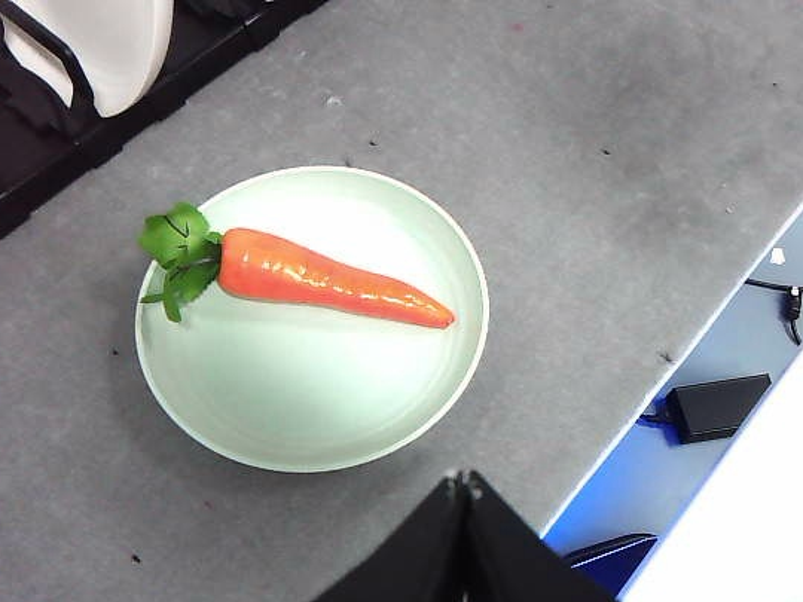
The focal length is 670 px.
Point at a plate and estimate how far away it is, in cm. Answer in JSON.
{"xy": [284, 387], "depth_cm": 39.2}
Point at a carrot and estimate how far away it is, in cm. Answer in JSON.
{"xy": [262, 266], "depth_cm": 37.9}
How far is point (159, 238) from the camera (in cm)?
37.5
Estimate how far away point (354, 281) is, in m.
0.39
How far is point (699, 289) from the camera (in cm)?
43.8
